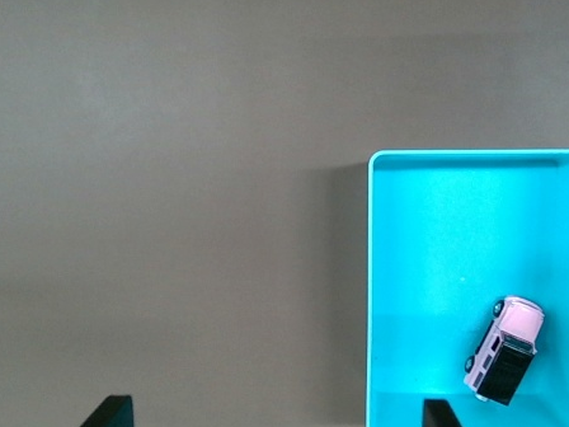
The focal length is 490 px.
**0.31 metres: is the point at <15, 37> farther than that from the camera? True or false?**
true

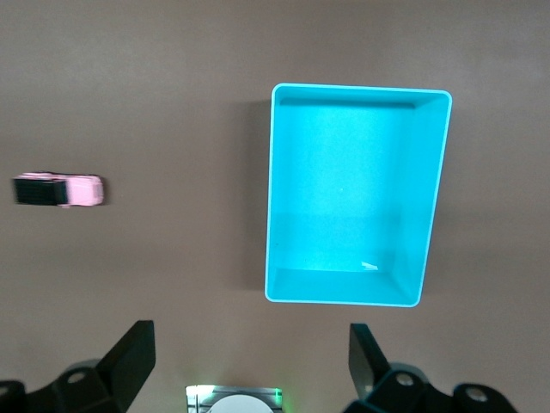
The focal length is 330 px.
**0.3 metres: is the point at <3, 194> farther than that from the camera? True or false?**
true

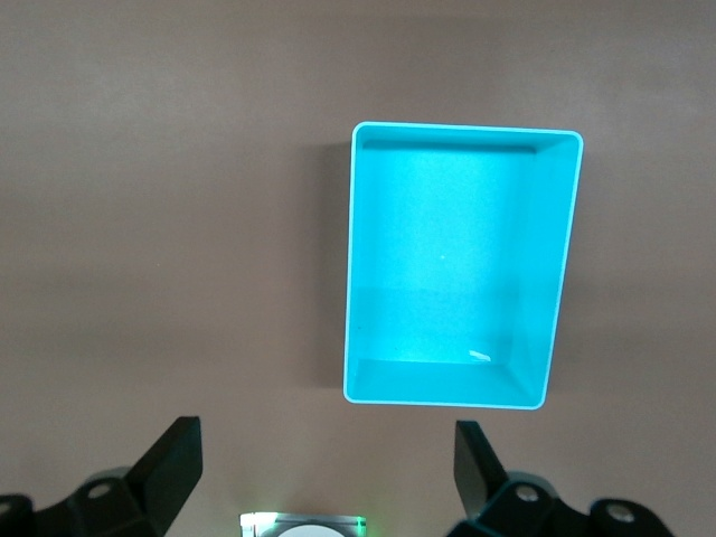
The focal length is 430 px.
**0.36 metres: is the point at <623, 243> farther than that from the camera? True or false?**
true

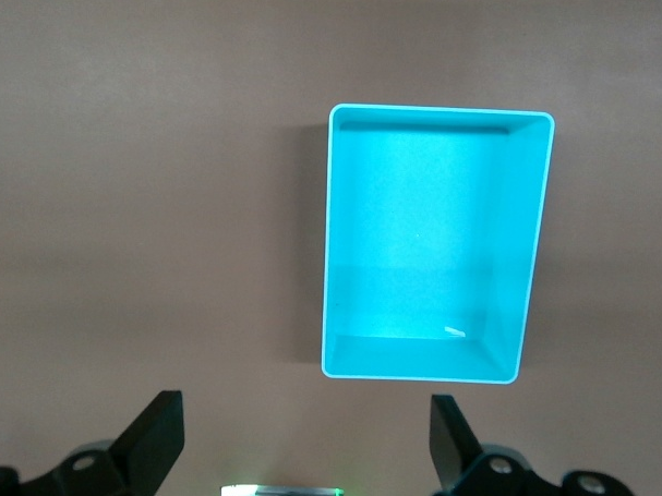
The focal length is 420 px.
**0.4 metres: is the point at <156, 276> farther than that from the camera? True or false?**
true

